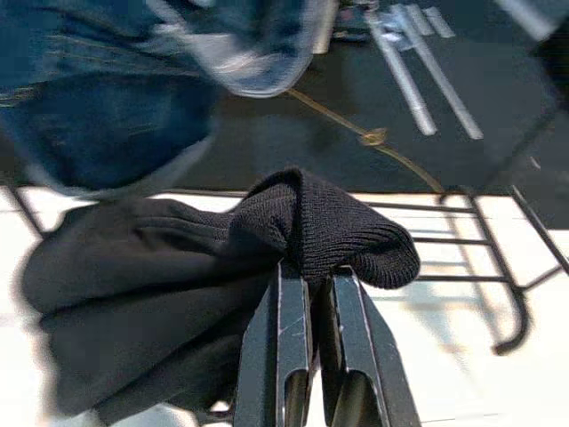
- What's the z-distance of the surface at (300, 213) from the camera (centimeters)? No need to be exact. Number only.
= 9
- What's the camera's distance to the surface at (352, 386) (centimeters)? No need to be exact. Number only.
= 7
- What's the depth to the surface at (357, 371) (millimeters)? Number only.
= 66
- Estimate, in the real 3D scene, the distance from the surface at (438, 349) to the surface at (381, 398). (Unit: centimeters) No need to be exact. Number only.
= 93
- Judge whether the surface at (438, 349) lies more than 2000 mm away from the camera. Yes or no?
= No.
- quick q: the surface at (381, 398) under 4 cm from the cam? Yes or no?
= No.
